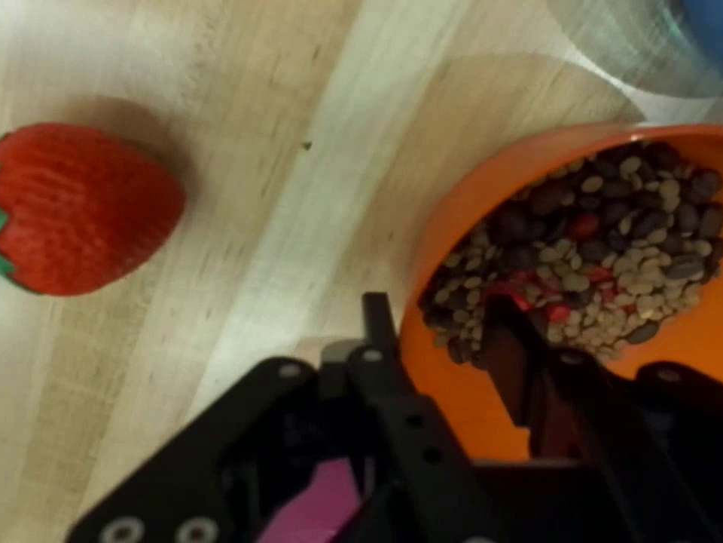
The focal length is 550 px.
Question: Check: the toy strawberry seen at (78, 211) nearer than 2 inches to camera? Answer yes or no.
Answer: No

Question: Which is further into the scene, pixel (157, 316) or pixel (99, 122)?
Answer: Pixel (157, 316)

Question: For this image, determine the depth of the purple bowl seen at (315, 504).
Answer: 7.3 inches

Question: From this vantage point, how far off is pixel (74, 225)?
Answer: 5.1 inches

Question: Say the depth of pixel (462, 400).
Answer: 8.0 inches

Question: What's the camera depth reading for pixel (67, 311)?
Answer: 7.4 inches

